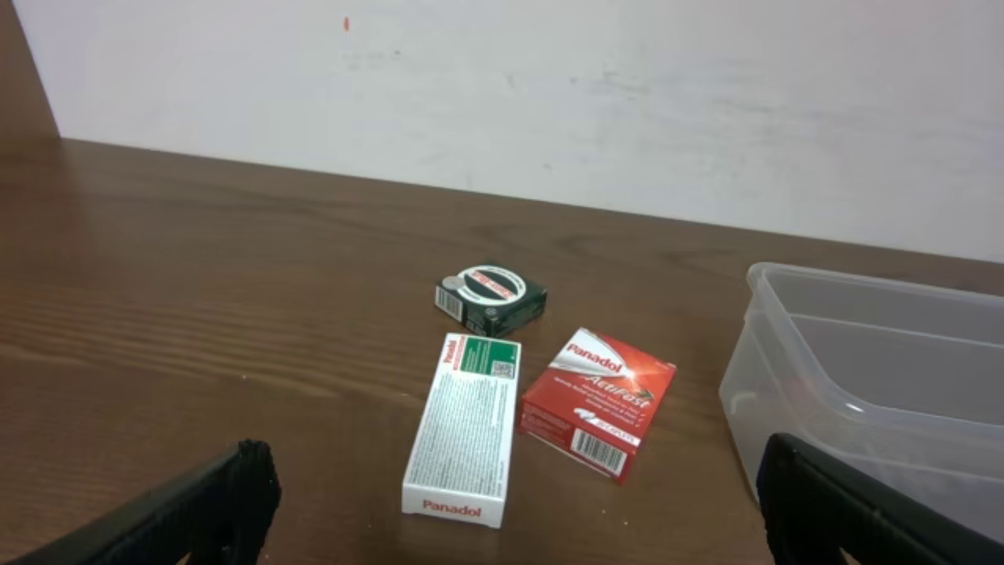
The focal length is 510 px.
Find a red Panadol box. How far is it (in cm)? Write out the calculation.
Pixel: (593, 397)
Edges: (544, 375), (649, 425)
Apparent size = sqrt((649 - 544)^2 + (425 - 375)^2) = 116 px
Real size ≈ 6.7 cm
Depth = focal length * real size / apparent size = 510 * 6.7 / 116 = 29.5 cm
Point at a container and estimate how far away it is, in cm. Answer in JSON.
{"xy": [866, 371], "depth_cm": 35.3}
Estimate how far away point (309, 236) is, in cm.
47.9
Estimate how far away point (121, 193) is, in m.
0.51
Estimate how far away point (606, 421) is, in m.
0.29
